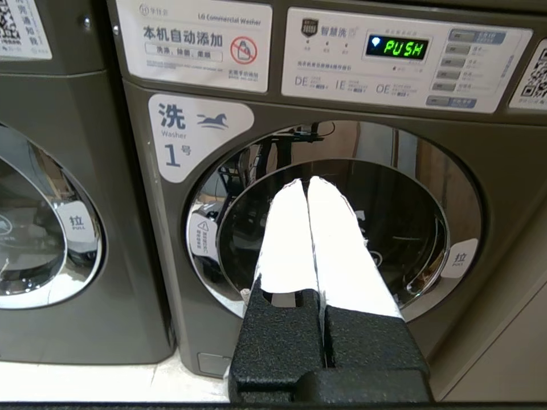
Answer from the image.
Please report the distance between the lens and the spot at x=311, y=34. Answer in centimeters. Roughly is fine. 43 centimeters.
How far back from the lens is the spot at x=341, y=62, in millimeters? 448 millimeters.
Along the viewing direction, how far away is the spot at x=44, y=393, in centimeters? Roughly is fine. 100 centimeters.
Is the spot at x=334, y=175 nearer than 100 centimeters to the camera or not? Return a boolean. True
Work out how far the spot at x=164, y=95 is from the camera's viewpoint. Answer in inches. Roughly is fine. 20 inches.
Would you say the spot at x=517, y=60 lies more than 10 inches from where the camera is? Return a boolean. True
